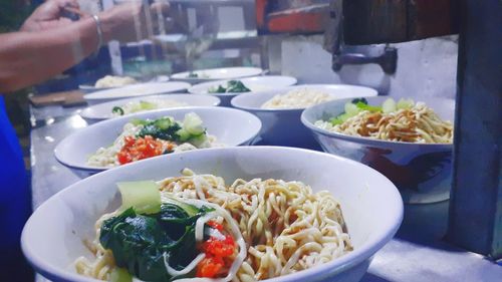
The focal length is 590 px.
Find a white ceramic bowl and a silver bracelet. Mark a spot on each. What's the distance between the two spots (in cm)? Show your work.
White ceramic bowl: at (112, 128), depth ≈ 54.4 cm
Silver bracelet: at (98, 33), depth ≈ 78.0 cm
Offset across the image ≈ 15.0 cm
Depth offset = 78.0 - 54.4 = 23.6 cm
Total distance = √(offset across the image² + depth offset²) = √(15.0² + 23.6²) = 28.0 cm
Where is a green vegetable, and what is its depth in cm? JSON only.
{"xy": [174, 128], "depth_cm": 50.6}
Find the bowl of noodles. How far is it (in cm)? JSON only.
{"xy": [155, 136], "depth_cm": 50.1}
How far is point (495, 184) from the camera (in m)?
0.35
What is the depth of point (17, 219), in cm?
60.6
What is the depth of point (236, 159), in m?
0.40
